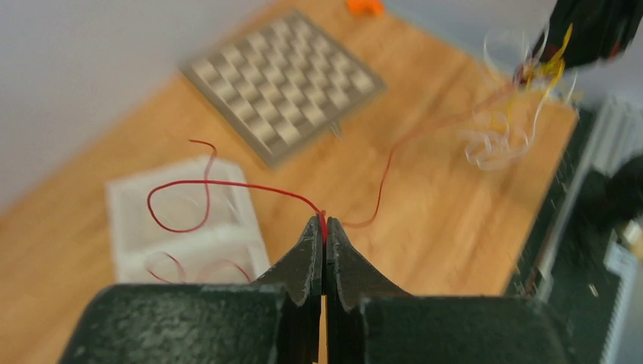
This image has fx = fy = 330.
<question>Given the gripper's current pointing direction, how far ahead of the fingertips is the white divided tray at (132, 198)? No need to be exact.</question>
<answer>About 20 cm.</answer>
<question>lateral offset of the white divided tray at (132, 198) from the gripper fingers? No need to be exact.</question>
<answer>Left by 28 cm.</answer>
